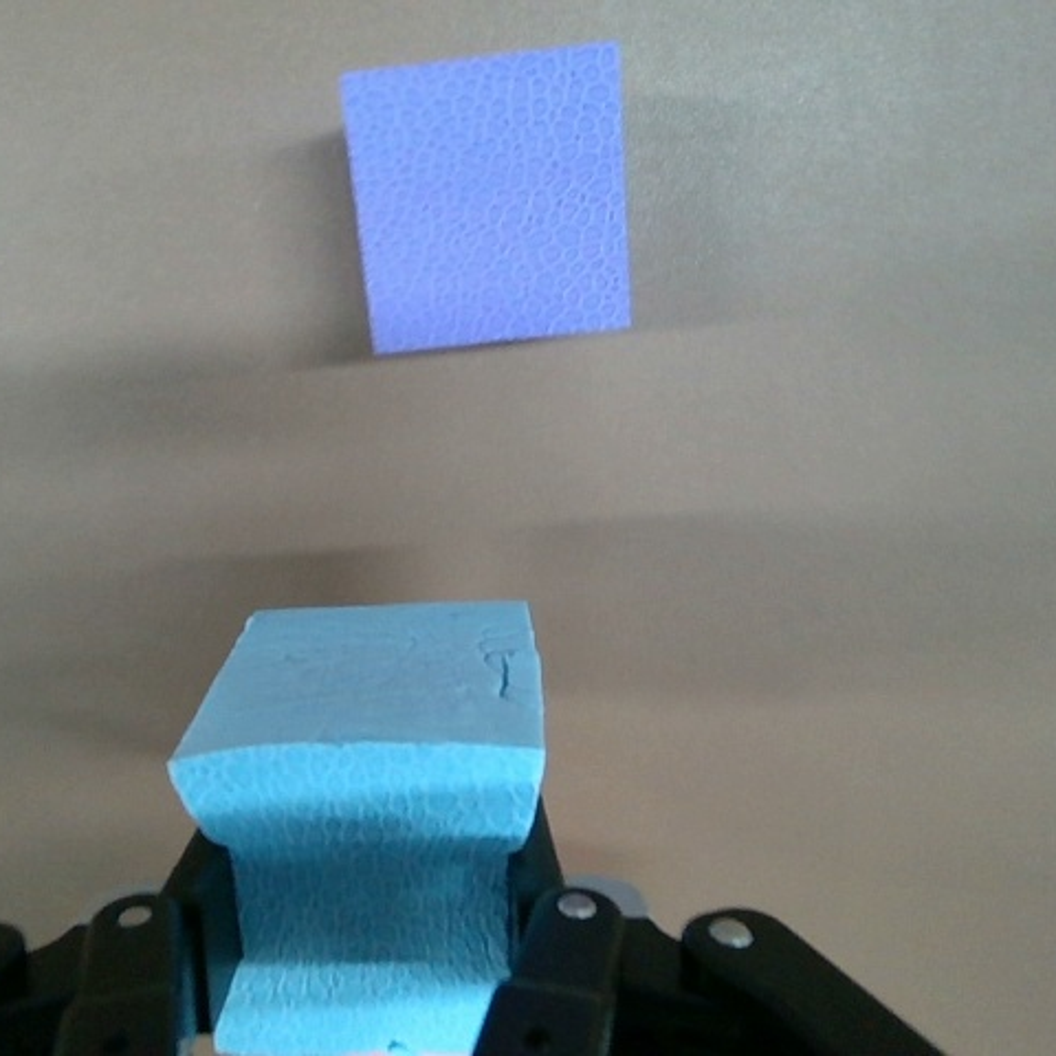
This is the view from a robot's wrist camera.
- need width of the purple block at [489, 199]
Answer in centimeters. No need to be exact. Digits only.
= 6
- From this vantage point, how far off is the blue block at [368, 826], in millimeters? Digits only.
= 136
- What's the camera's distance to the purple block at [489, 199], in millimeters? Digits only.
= 177
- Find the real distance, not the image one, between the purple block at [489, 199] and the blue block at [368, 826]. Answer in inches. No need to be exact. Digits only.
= 5
